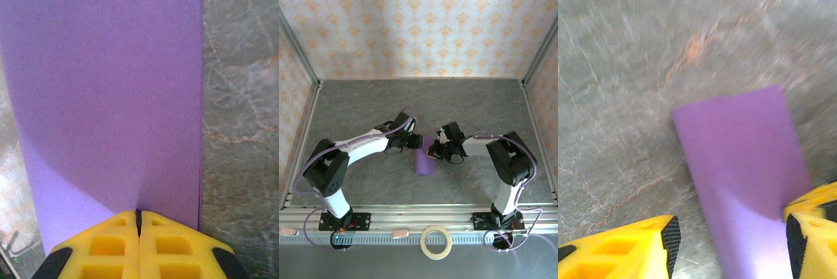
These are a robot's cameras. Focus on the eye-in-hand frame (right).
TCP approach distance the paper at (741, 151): 7 centimeters
